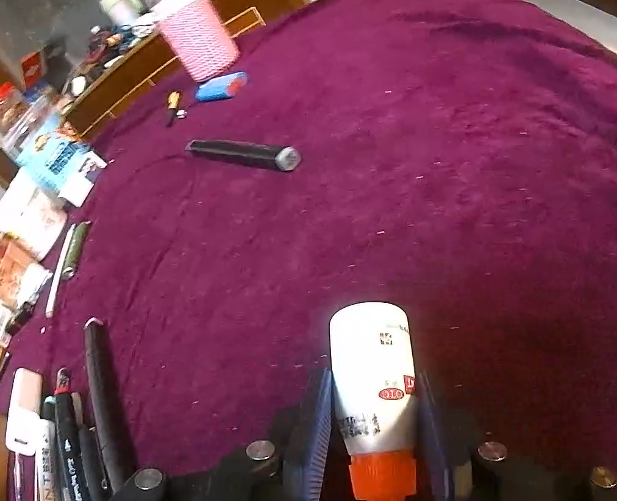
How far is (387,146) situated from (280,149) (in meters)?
0.069

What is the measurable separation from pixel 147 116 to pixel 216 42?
0.169 m

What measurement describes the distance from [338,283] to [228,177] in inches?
5.88

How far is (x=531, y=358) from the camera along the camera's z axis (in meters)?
0.107

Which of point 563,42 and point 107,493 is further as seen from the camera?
point 563,42

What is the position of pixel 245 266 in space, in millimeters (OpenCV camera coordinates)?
(-35, 9, 206)

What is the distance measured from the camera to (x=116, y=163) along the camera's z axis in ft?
1.581

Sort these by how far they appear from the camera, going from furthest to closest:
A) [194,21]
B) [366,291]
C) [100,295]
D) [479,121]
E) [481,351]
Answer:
[194,21] > [100,295] > [479,121] > [366,291] > [481,351]

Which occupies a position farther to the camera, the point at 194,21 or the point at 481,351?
the point at 194,21

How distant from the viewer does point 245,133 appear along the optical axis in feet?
1.019

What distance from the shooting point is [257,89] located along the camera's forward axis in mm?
368

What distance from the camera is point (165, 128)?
1.466ft

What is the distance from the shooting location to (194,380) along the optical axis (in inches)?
6.95

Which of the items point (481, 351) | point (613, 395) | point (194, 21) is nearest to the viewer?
point (613, 395)

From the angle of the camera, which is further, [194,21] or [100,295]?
[194,21]

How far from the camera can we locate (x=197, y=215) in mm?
267

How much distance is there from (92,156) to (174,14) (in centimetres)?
23.0

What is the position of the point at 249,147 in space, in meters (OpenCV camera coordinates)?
(-0.044, -0.074, 0.262)

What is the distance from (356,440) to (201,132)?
34.7 cm

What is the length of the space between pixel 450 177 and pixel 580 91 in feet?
0.339

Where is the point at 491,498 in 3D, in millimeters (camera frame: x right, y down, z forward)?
(36, 51, 58)

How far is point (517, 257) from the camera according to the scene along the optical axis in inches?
5.15

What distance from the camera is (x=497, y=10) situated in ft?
0.842
